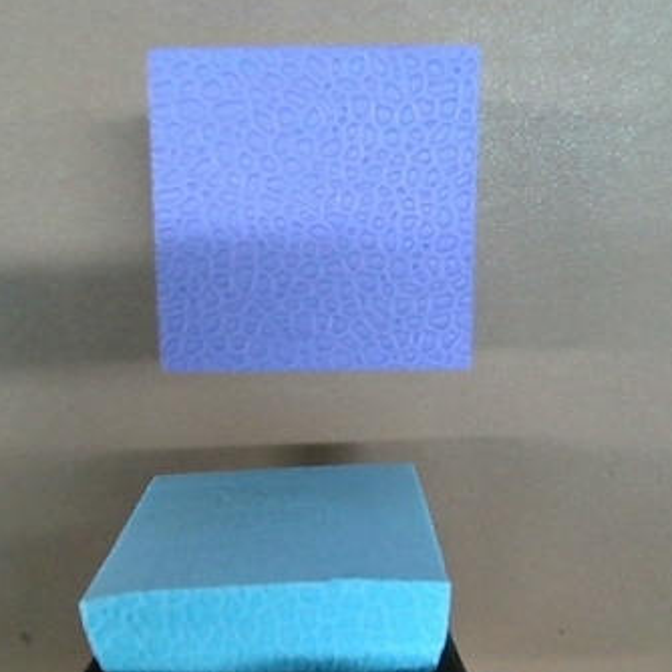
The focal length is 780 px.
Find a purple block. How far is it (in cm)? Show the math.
Pixel: (314, 210)
Opposite edges: (313, 47), (313, 371)
Size in pixels = 371 - 47 = 324 px
True size ~ 5.4 cm
Depth = focal length * true size / size in pixels = 780 * 5.4 / 324 = 13.0 cm
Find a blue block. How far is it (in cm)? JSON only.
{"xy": [274, 628], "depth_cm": 12.9}
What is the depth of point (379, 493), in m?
0.16
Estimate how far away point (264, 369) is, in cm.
13.8
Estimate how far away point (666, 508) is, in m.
0.21
